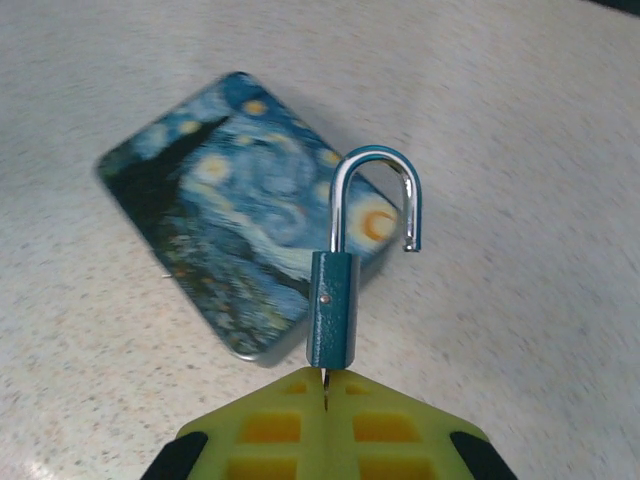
The surface at (608,108) and the surface at (585,21) sit about 11 centimeters from each other.
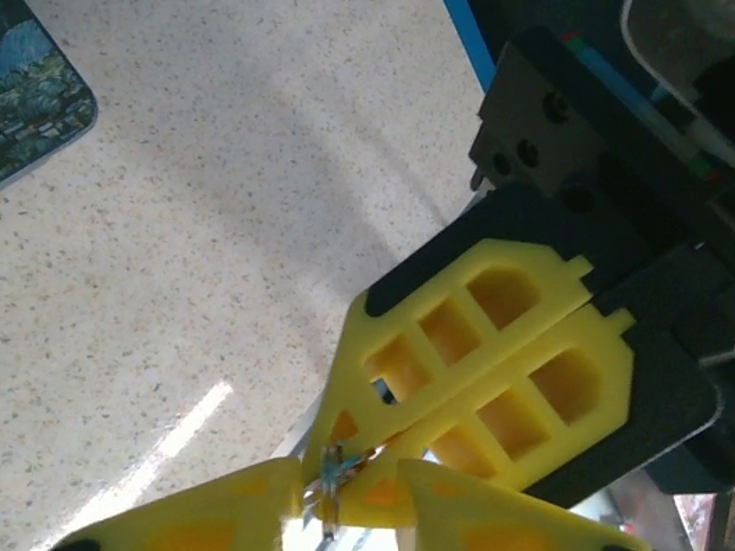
The surface at (532,322) and the surface at (636,337) sit about 2 centimeters from each other.
